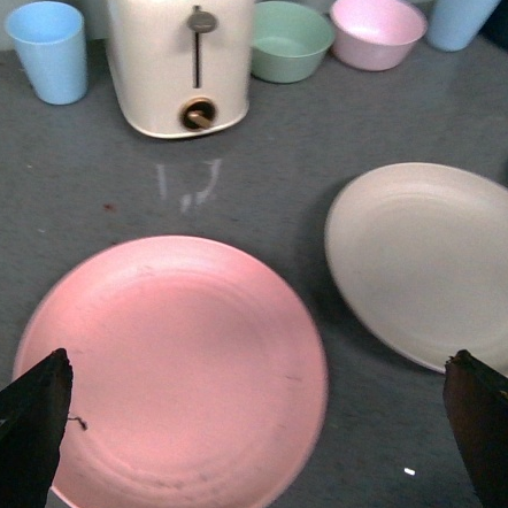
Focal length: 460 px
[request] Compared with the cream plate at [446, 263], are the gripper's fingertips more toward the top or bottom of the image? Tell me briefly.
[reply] The gripper's fingertips are nearer the bottom of the image than the cream plate at [446, 263].
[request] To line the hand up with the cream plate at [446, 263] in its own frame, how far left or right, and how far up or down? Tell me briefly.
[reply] Shift 20.4 cm to the right and 13.3 cm down.
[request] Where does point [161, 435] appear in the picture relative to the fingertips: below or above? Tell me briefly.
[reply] In the picture, point [161, 435] is below the fingertips.
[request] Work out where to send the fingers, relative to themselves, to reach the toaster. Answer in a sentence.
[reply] Using the gripper's own axes, the move from the fingertips to the toaster is 3.9 cm to the left, 4.1 cm up and 35.3 cm forward.
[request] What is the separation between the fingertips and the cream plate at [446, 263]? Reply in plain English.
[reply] Distance from the fingertips to the cream plate at [446, 263]: 37.6 cm.
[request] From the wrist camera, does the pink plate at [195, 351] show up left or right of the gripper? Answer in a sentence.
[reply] In this image, the pink plate at [195, 351] sits on the gripper's left.
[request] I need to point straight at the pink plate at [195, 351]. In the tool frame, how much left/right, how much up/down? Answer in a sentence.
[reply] Move the gripper 2.3 cm to the left and 17.0 cm down.
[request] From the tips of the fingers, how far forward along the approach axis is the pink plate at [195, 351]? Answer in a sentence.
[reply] The remaining forward travel before the fingers are even with the pink plate at [195, 351] is 20.9 cm.
